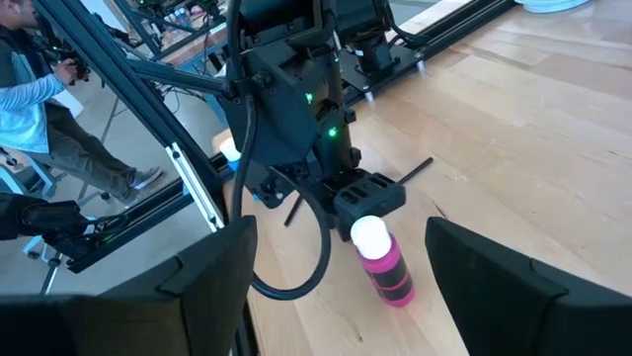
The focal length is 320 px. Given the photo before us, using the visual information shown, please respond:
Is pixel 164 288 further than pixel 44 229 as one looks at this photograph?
No

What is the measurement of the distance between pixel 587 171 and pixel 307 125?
28.8 cm

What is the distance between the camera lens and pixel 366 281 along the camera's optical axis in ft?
1.059

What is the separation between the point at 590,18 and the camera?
471mm

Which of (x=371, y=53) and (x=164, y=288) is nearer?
(x=164, y=288)

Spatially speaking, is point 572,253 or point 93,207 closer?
point 572,253

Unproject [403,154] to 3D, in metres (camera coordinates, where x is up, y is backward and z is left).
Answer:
(0.028, -0.430, -0.119)

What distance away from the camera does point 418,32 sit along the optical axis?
620mm

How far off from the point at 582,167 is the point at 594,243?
8.8 centimetres

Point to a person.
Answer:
(39,79)

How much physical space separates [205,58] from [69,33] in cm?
123.7

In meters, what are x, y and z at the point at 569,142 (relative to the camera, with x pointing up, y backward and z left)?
(0.035, -0.338, -0.271)

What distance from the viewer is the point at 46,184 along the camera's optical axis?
2174 millimetres

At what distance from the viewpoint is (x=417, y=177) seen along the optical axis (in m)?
0.392

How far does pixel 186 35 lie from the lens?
1.646 meters

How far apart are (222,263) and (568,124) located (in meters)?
0.421

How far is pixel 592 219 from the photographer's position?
27.7 centimetres

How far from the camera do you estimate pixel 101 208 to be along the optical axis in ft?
8.472
